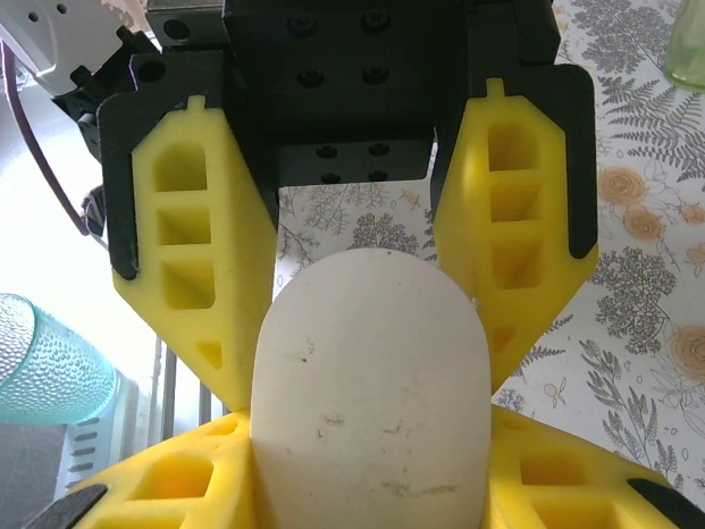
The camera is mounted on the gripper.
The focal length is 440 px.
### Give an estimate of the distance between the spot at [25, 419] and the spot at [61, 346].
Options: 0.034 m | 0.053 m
0.053 m

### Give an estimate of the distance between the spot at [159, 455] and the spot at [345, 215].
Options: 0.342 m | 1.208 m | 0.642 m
0.342 m

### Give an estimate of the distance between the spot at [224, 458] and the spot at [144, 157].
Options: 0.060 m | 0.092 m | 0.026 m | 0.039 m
0.060 m

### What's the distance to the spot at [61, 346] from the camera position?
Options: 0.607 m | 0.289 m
0.289 m

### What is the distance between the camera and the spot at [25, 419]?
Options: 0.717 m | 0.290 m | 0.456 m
0.290 m

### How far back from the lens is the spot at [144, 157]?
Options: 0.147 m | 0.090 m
0.090 m

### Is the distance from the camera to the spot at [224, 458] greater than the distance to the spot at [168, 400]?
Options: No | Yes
No

